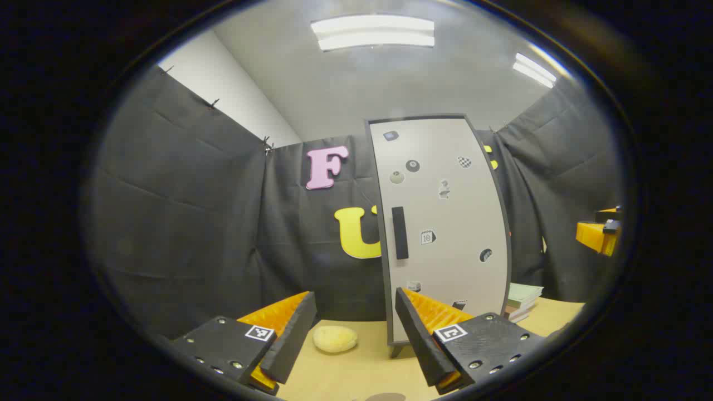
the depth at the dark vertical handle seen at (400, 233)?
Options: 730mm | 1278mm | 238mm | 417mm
417mm
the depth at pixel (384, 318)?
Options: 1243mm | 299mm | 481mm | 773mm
773mm
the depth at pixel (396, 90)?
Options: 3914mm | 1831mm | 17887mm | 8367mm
1831mm
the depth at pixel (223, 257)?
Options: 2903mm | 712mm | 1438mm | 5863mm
712mm
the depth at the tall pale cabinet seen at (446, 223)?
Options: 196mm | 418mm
418mm
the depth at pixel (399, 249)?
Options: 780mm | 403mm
403mm
